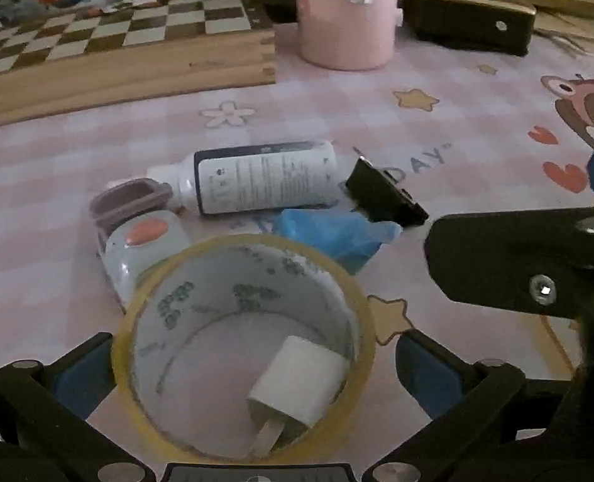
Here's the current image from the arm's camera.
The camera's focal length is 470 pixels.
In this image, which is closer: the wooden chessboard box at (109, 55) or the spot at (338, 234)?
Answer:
the spot at (338, 234)
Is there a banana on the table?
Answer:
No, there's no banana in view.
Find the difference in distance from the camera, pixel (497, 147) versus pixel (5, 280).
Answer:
approx. 3.3 inches
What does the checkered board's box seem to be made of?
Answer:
Light-coloured wood
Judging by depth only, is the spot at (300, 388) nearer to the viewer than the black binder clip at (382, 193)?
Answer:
yes
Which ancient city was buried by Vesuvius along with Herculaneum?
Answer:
Pompeii
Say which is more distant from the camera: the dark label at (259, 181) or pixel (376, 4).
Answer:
pixel (376, 4)
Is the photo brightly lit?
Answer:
No, the lighting is rather dim and the colours look muted.
